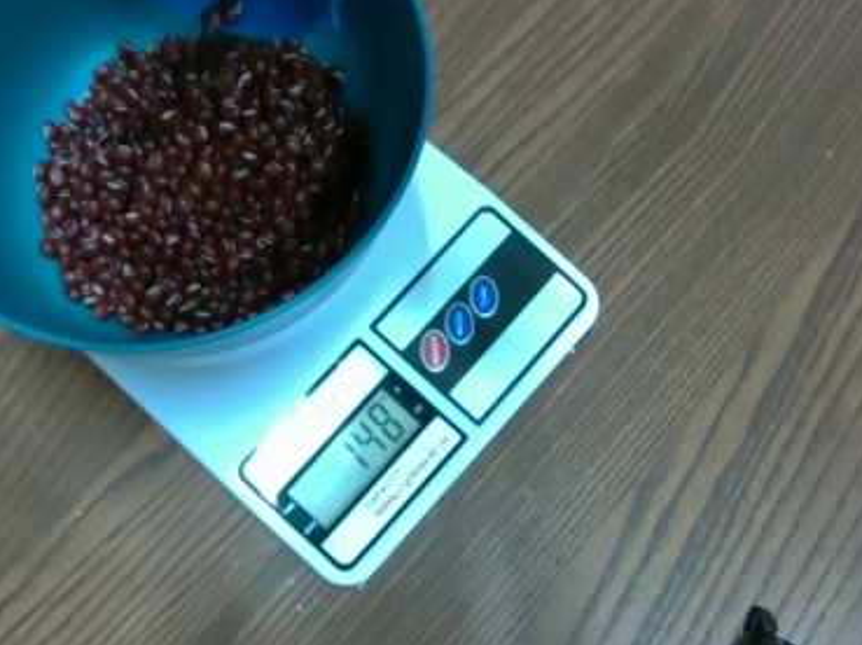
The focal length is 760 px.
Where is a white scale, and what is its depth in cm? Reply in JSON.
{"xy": [335, 417], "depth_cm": 28.2}
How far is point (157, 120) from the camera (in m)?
0.264
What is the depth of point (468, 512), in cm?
29.3
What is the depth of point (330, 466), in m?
0.279
